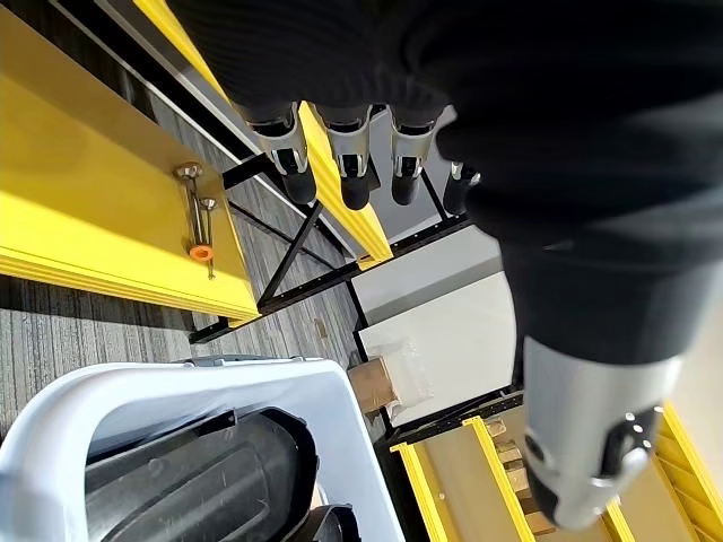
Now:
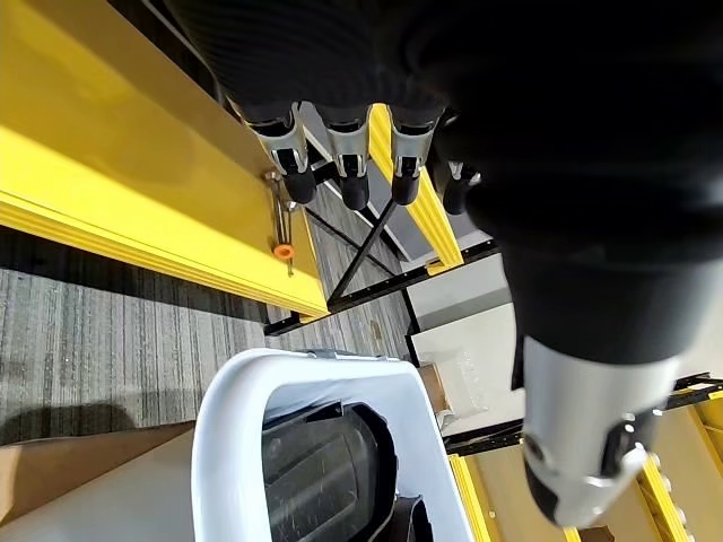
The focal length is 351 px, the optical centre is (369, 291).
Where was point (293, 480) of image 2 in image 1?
[182, 498]
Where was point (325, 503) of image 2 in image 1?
[227, 516]
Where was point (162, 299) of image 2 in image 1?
[59, 313]
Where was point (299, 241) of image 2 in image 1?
[221, 240]
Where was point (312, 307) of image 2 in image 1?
[239, 310]
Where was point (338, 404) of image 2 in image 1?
[230, 413]
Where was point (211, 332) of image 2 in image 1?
[124, 344]
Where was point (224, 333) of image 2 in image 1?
[139, 345]
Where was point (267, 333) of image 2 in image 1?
[192, 341]
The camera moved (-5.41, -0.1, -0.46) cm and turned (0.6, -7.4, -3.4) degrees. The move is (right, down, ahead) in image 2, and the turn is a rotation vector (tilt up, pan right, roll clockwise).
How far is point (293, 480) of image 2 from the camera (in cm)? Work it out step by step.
In image 1: (182, 498)
Lens distortion: small
Without the rotation = (182, 498) rotated by (-0.6, 7.4, 3.4) degrees = (225, 481)
Shift in x = 225 - 293 = -68 px
Pixels from centre = 225 - 369 = -144 px
Depth = (focal length × move right - pixels from centre × move ahead) / shift = (351 × (-5.41) - (-144) × (-0.46)) / (-68) = (-1898.91 - 66.24) / (-68) = -1965.15 / (-68) = 28.9 cm
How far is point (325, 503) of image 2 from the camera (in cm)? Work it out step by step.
In image 1: (227, 516)
Lens distortion: small
Without the rotation = (227, 516) rotated by (-0.6, 7.4, 3.4) degrees = (264, 504)
Shift in x = 264 - 325 = -61 px
Pixels from centre = 264 - 369 = -105 px
Depth = (focal length × move right - pixels from centre × move ahead) / shift = (351 × (-5.41) - (-105) × (-0.46)) / (-61) = (-1898.91 - 48.3) / (-61) = -1947.21 / (-61) = 31.9 cm
